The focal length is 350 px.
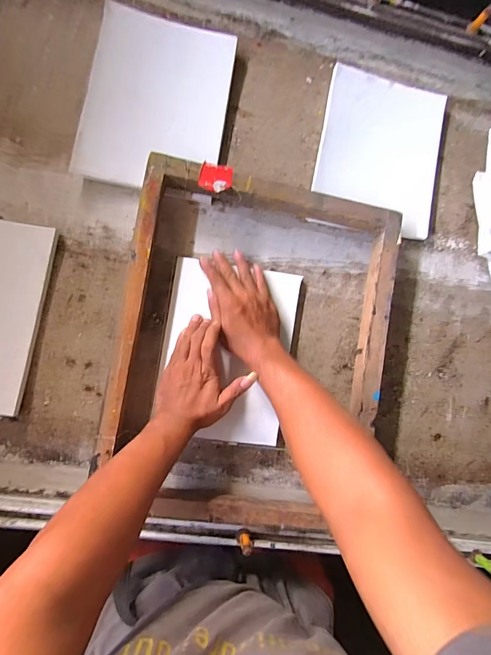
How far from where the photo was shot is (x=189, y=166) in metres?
0.516

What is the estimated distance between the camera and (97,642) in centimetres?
42.9

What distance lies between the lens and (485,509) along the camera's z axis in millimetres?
593

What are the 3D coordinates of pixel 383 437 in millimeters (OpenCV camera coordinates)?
(229, 182, 588)

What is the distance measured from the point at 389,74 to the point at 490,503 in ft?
2.472

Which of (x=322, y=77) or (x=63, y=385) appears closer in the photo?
(x=63, y=385)

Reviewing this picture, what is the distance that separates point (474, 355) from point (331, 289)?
0.907ft

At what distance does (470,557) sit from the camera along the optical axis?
542 millimetres

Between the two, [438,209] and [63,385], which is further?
[438,209]

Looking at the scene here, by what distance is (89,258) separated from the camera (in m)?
0.534

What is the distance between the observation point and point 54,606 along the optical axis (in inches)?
10.43

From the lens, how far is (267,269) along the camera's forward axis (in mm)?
576

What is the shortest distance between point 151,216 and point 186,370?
0.225 m

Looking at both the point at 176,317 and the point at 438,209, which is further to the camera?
the point at 438,209

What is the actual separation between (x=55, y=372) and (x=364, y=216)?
1.713 ft

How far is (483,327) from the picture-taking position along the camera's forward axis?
622mm

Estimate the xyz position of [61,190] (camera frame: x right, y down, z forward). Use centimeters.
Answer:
(-27.4, -20.5, 52.8)

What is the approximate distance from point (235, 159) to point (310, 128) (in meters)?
0.138

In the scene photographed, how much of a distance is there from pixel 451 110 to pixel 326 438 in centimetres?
61.4

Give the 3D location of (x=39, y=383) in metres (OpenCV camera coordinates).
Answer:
(-0.298, 0.081, 0.514)

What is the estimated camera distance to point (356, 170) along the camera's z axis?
0.610m
